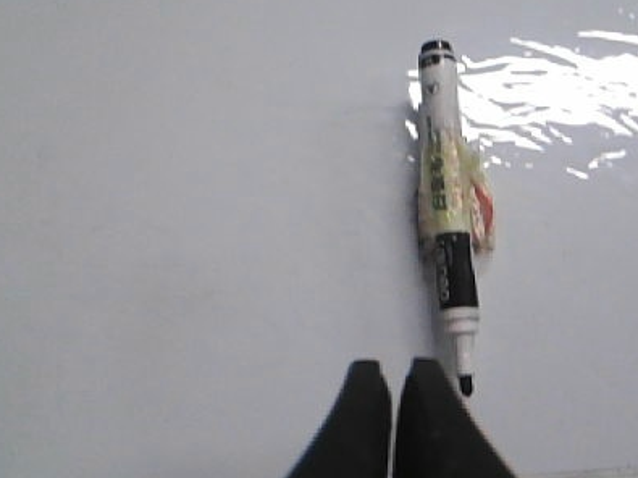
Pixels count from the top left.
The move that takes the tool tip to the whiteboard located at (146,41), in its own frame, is 105 mm to the left, 10 mm up and 256 mm forward.
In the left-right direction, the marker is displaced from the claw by 22 mm to the right.
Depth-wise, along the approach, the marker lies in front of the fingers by 181 mm.
